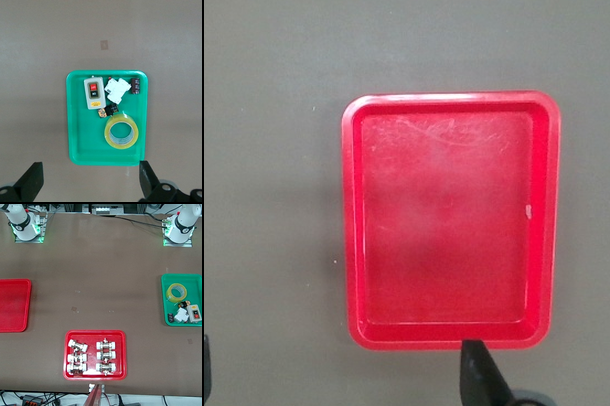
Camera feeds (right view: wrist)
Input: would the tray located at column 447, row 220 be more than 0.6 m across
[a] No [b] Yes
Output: a
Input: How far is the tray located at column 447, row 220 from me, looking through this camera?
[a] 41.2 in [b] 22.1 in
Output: b
